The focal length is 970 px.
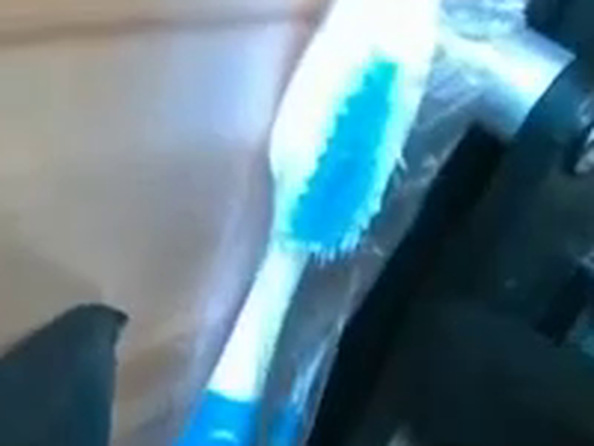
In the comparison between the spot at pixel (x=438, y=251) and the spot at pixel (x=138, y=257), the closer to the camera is the spot at pixel (x=138, y=257).
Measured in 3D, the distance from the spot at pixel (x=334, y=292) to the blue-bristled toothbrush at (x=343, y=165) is 21 mm.
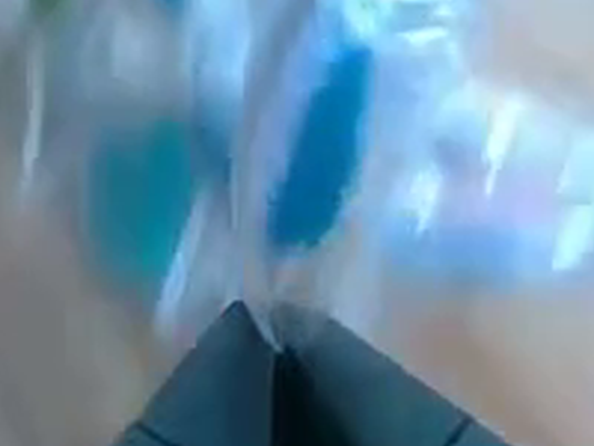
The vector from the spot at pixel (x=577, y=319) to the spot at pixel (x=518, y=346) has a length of 26 mm.
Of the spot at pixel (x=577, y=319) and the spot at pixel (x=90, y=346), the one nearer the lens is the spot at pixel (x=90, y=346).
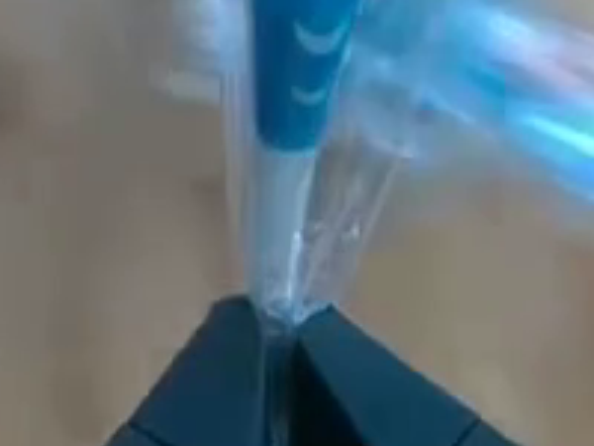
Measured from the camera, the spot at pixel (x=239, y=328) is 96 mm away.
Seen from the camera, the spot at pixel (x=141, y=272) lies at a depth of 344 mm.
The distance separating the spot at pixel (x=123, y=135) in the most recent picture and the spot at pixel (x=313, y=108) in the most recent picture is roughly 267 mm.
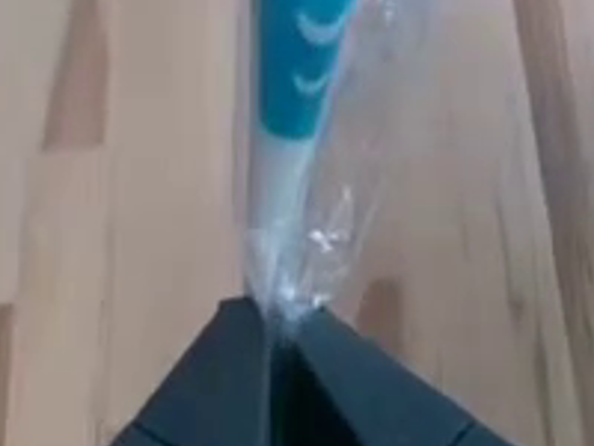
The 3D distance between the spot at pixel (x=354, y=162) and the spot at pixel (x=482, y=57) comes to 68 mm.
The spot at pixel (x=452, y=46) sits 403 mm from the camera.
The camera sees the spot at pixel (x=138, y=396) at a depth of 369 mm.
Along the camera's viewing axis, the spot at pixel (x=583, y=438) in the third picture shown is 325 mm out.
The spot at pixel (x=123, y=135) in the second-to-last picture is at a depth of 358 mm.
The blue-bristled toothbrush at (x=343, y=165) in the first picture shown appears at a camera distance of 113 mm.
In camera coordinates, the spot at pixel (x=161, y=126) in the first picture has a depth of 95 mm.
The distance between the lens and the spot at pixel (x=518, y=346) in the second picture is 331 mm.
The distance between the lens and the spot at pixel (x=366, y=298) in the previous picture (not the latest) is 340 mm.
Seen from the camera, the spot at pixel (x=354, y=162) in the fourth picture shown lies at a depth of 391 mm.
